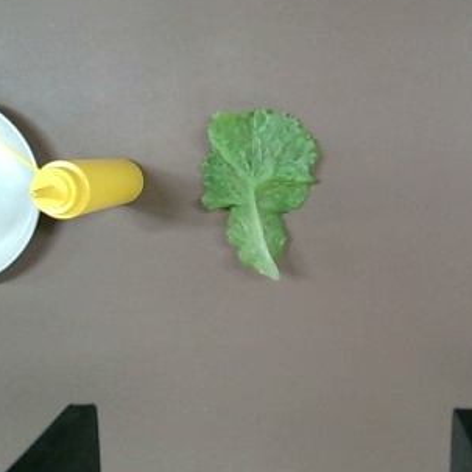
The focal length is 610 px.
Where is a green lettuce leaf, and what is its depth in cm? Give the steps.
Pixel: (262, 158)
Edge pixels: (229, 242), (276, 112)
Size in the image = sqrt((276 - 229)^2 + (242 - 112)^2) = 138 px
Actual size ≈ 13.9 cm
Depth = focal length * actual size / size in the image = 610 * 13.9 / 138 = 61.4 cm
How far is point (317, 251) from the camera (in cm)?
62.2
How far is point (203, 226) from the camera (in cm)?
62.6
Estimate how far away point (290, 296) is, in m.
0.627
